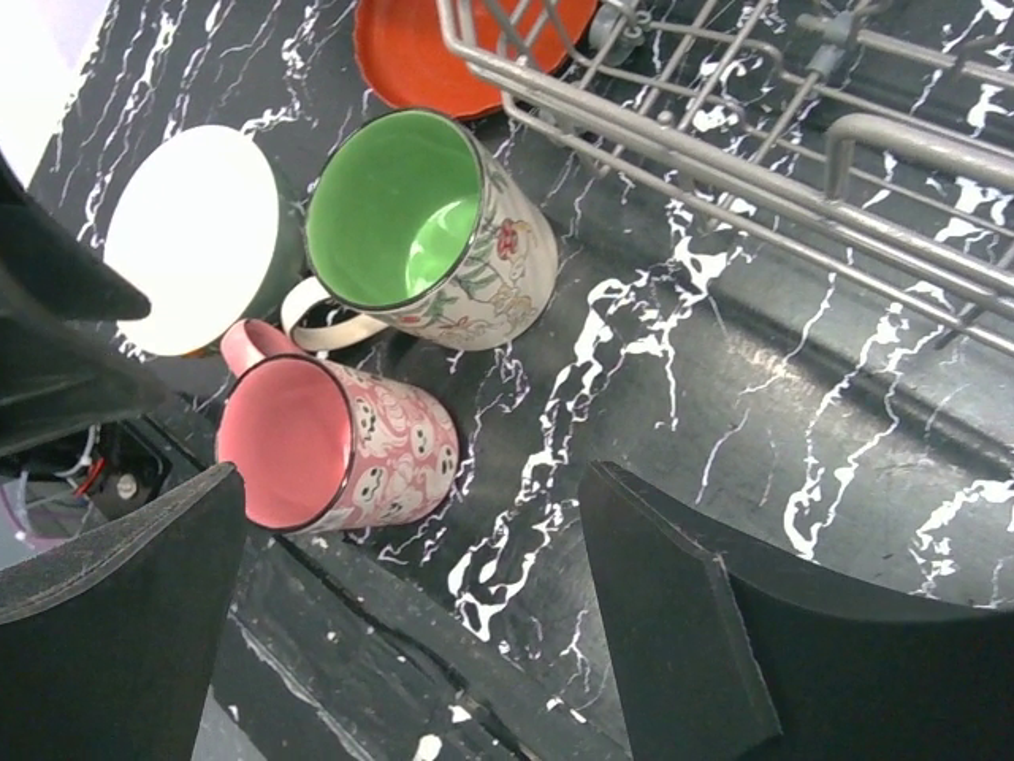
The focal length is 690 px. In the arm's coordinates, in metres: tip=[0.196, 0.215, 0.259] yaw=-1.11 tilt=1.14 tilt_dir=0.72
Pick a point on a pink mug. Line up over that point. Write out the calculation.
Pink mug: at (335, 436)
Going straight down, the gripper lands at: (641, 501)
Error right in the picture ≈ -0.115 m
Error up in the picture ≈ 0.031 m
Picture right, in the arm's axes = (cos(yaw), sin(yaw)) = (cos(-1.11), sin(-1.11)) = (0.445, -0.896)
Picture up, in the arm's axes = (-sin(yaw), cos(yaw)) = (0.896, 0.445)
Move = error right · picture right + error up · picture up = -0.115 · (0.445, -0.896) + 0.031 · (0.896, 0.445) = (-0.023, 0.117) m
New position = tip + move = (0.196, 0.215) + (-0.023, 0.117) = (0.173, 0.332) m
Length of the move = √((-0.023)² + 0.117²) = 0.119 m
Already lined up (within 0.02 m)? 0.119 ≥ 0.02, so no
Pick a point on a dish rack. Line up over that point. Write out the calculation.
Dish rack: at (632, 135)
Going straight down, the gripper lands at: (641, 501)
Error right in the picture ≈ 0.035 m
Error up in the picture ≈ 0.123 m
Picture right, in the arm's axes = (cos(yaw), sin(yaw)) = (cos(-1.11), sin(-1.11)) = (0.445, -0.896)
Picture up, in the arm's axes = (-sin(yaw), cos(yaw)) = (0.896, 0.445)
Move = error right · picture right + error up · picture up = 0.035 · (0.445, -0.896) + 0.123 · (0.896, 0.445) = (0.126, 0.023) m
New position = tip + move = (0.196, 0.215) + (0.126, 0.023) = (0.322, 0.238) m
Length of the move = √(0.126² + 0.023²) = 0.128 m
Already lined up (within 0.02 m)? 0.128 ≥ 0.02, so no
